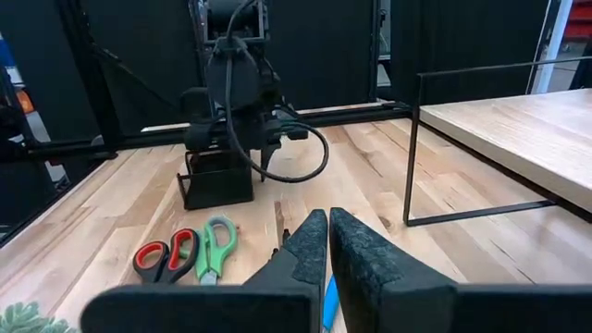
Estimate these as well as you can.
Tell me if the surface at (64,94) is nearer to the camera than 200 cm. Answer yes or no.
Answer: yes
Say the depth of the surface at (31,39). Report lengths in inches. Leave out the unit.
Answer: 50.7
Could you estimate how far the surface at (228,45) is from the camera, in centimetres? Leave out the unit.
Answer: 33.4
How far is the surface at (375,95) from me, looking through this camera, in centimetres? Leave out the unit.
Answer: 150.6
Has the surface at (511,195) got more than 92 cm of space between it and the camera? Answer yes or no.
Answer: no
